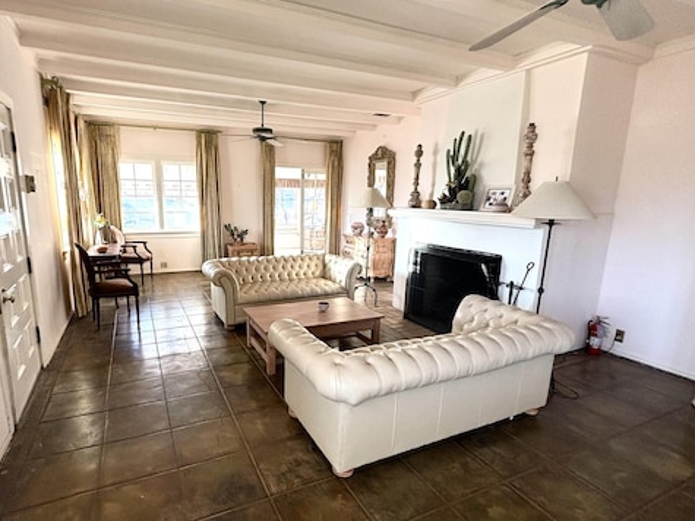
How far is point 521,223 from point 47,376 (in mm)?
4477

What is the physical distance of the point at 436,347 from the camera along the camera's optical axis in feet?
7.67

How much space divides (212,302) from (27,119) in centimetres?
272

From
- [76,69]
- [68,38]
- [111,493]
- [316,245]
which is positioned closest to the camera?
[111,493]

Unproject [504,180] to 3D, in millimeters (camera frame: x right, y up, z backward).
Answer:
(1588, 820, -4261)

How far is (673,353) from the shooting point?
12.9 ft

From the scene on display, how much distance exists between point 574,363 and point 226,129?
6.88 m

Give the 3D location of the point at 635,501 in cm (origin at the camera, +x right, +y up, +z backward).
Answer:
(155, -133, -224)

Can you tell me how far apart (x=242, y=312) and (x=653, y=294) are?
416 cm

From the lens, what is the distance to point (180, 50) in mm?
3622

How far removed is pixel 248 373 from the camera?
10.9 feet

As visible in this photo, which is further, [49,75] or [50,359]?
[49,75]

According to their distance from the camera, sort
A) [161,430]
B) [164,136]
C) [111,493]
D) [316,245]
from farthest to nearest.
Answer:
[316,245], [164,136], [161,430], [111,493]

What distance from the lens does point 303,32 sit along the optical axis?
3325 mm

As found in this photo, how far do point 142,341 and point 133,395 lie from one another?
1182 mm

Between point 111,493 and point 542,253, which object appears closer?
point 111,493

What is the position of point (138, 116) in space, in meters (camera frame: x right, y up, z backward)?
(-3.58, 2.43, -6.14)

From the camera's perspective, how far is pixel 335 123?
7.16m

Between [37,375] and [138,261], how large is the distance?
2.80 m

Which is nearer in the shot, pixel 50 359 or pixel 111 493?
pixel 111 493

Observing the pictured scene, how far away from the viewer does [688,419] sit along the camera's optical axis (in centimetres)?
315

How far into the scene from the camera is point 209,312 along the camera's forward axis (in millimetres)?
4947

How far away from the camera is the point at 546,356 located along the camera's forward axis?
2.89 m
